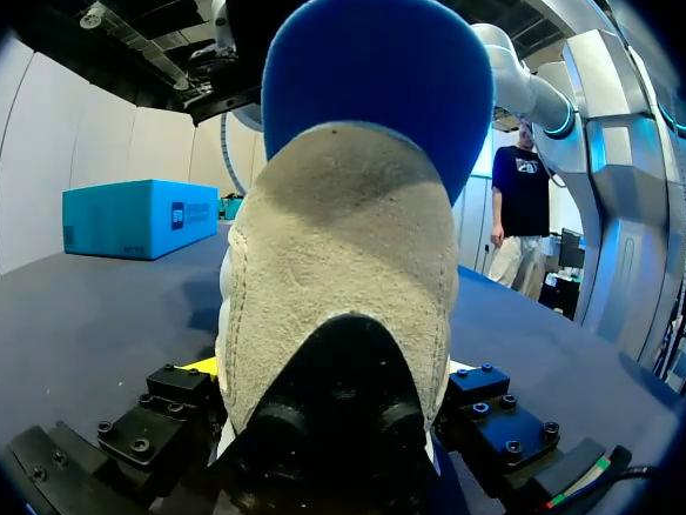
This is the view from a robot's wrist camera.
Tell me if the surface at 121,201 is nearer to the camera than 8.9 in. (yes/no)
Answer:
no
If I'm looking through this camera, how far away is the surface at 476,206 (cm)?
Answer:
216.0
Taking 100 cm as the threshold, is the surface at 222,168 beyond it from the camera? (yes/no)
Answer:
yes
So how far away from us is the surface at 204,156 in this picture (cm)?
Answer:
230.4
